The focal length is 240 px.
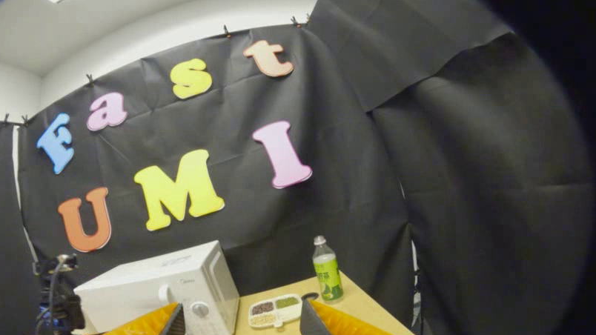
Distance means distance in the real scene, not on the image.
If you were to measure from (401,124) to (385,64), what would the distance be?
0.25 metres

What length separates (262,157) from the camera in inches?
35.41

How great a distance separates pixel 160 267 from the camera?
46.6 centimetres

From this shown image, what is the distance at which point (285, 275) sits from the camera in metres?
0.81

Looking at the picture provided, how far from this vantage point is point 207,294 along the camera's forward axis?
1.370 feet

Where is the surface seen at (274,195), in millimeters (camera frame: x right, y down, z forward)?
(-85, 116, 864)

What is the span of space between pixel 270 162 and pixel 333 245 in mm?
434

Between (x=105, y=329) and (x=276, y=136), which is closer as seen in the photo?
(x=105, y=329)

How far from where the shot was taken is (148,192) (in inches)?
31.63

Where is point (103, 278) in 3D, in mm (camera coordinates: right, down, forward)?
(-538, 340, 427)

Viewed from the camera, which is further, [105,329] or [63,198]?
[63,198]

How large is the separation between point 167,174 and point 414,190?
37.85 inches

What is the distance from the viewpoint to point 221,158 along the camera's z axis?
2.910 feet

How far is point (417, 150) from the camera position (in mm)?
756

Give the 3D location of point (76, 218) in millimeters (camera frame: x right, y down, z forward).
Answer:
(-956, 206, 677)

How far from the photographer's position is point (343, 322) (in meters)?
0.10

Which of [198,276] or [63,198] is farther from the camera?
[63,198]

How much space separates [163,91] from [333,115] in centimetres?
73.6

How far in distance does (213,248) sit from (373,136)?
77.1 cm

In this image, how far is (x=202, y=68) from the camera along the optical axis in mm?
940

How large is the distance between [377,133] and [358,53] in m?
0.39
